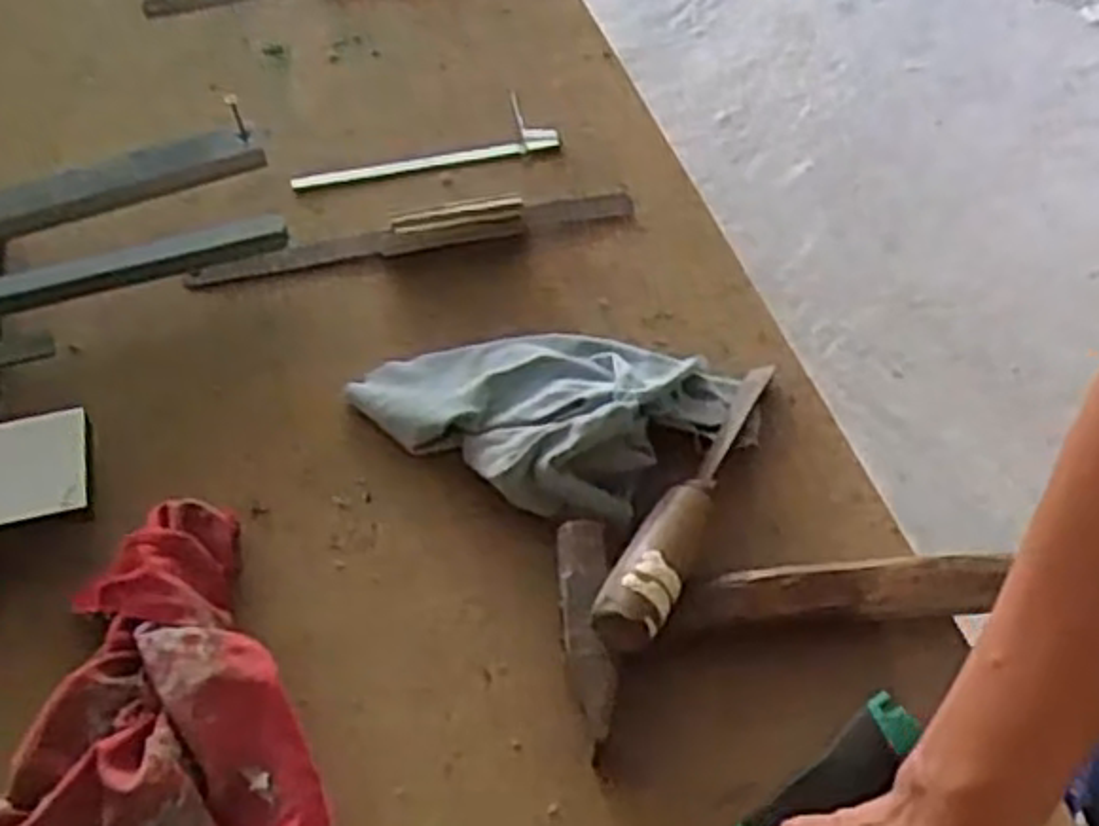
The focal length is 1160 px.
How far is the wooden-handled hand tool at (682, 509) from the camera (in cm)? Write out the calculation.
Edges: (760, 367), (610, 649)
Real size parallel to the image plane ≈ 17.8 cm
Apparent size = √((760 - 610)² + (649 - 367)²) = 319 px
Distance = focal length · real size / apparent size = 1160 · 17.8 / 319 = 64.7 cm
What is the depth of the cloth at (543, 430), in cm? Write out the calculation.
Edges: (375, 369), (711, 438)
Real size parallel to the image plane ≈ 20.2 cm
Apparent size = √((711 - 375)² + (438 - 369)²) = 343 px
Distance = focal length · real size / apparent size = 1160 · 20.2 / 343 = 68.3 cm
